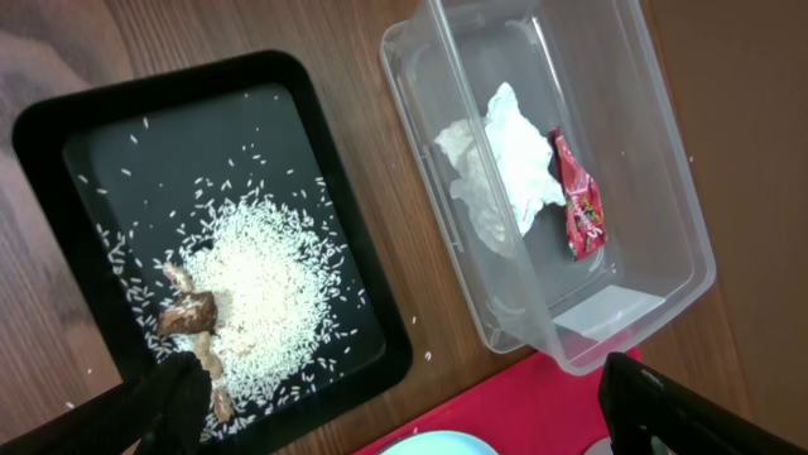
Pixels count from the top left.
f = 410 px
end effector lateral offset to the black tray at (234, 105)	Left 13.5 centimetres
gripper approach offset of the black tray	26.3 centimetres
Fingers up or down in cam image for the black tray	Up
